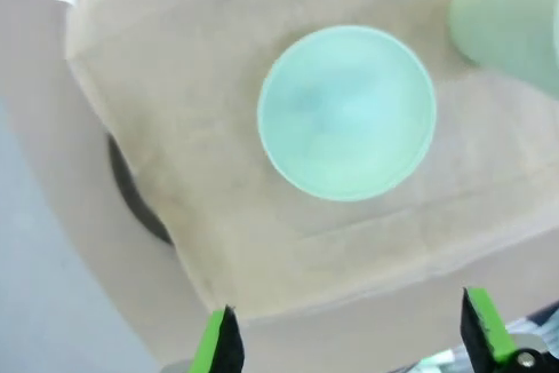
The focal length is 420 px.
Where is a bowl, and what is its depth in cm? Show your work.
Pixel: (345, 112)
Endpoints: (346, 25), (346, 200)
Size in the image = 200 - 25 = 175 px
True size ≈ 12.4 cm
Depth = focal length * true size / size in the image = 420 * 12.4 / 175 = 29.8 cm
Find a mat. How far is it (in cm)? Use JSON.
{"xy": [184, 13], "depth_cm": 27.6}
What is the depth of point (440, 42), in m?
0.315
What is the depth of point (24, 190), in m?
0.302
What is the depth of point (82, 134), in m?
0.295
